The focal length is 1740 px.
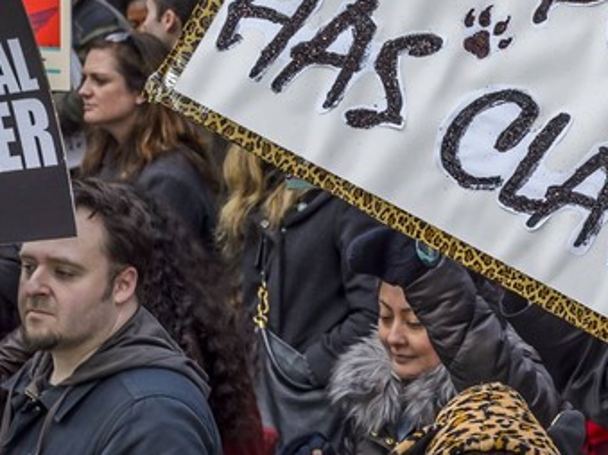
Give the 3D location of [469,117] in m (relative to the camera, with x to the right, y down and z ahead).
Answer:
(0.27, -0.18, 2.80)

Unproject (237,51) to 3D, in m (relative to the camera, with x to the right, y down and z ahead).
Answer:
(-0.10, -0.28, 2.80)

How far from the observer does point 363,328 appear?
15.5ft

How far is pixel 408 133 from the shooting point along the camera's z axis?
2.80 metres

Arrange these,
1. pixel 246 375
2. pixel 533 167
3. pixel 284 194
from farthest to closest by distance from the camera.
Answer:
pixel 284 194 → pixel 246 375 → pixel 533 167

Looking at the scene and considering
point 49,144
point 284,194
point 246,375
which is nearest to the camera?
point 49,144

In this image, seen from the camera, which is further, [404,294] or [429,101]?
[404,294]

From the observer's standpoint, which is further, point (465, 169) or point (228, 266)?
point (228, 266)

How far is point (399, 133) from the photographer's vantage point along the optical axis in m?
2.80

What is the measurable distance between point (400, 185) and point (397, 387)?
1133 millimetres

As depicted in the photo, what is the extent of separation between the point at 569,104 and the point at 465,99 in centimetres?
17

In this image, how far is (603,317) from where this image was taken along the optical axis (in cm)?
273

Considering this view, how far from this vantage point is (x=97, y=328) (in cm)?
360

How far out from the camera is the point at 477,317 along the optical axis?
3.51 meters

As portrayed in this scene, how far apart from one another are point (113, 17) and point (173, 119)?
7.30ft

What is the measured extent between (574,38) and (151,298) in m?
1.49

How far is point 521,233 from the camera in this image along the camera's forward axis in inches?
109

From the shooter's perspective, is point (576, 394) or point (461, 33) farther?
point (576, 394)

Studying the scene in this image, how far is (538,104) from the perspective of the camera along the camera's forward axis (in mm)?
2796

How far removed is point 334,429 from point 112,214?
0.82m

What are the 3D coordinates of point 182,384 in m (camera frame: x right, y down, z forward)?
(-0.24, 0.32, 3.53)

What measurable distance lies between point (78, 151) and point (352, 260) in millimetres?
2869

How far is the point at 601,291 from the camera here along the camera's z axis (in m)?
2.74
